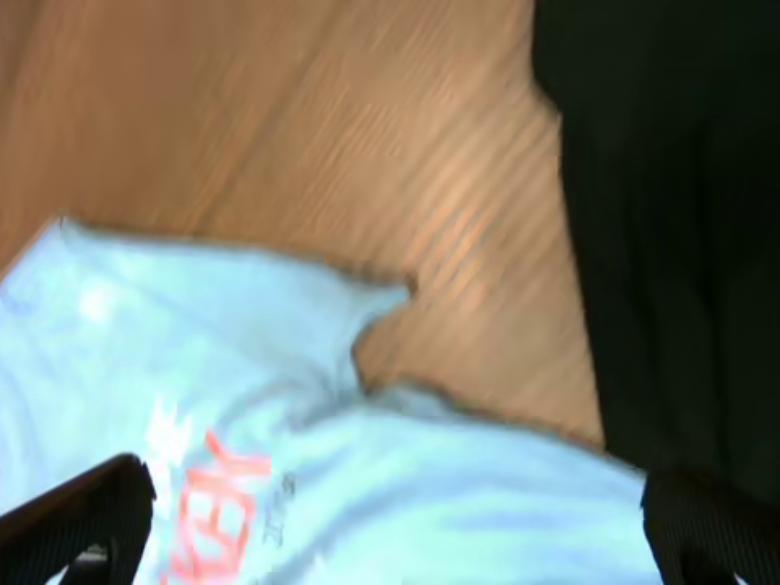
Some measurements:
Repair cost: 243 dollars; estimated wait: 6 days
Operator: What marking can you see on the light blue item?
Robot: Large red lettering
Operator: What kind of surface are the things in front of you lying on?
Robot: They are lying on a brown surface with a wood-like grain.
Operator: Need to align with the black garment at (727, 212): what's my horizontal and vertical correction? I need it in cm. Roughly is fine. Digits only. Use signs: + is right and down.
Robot: (15, -1)
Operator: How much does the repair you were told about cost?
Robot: The repair costs 243 dollars.
Operator: Determine the axial distance between the fingertips and the black garment at (727, 212). I need it in cm. Roughly is fine. Digits only.
Robot: 15
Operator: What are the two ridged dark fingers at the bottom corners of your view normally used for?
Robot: They are used for gripping and picking up objects.
